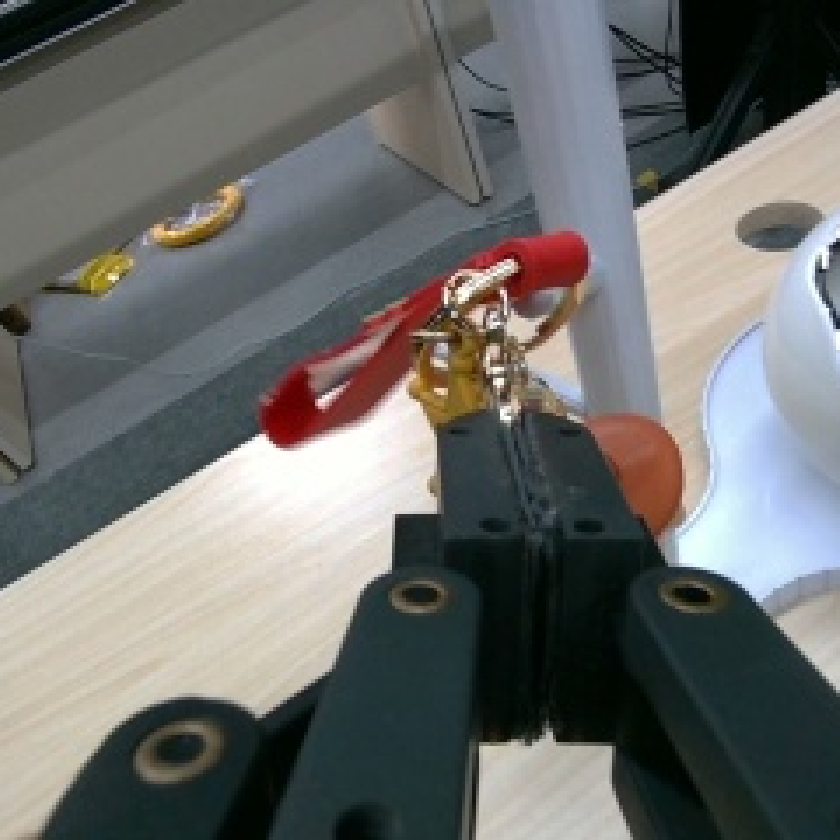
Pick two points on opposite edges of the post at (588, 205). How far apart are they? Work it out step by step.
True span ≈ 2.1 cm
Endpoints: (540, 214), (633, 198)
Span in the image = √((633 − 540)² + (214 − 198)²) = 94 px
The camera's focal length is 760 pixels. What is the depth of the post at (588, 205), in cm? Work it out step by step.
Distance from the camera = focal length × true span ÷ span in the image = 760 × 2.1 ÷ 94 = 17.0 cm
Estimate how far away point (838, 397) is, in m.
0.250
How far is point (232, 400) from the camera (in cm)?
159.3
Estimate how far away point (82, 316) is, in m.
2.019
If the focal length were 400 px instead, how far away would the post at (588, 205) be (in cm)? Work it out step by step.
Distance from the camera = focal length × true span ÷ span in the image = 400 × 2.1 ÷ 94 = 8.9 cm
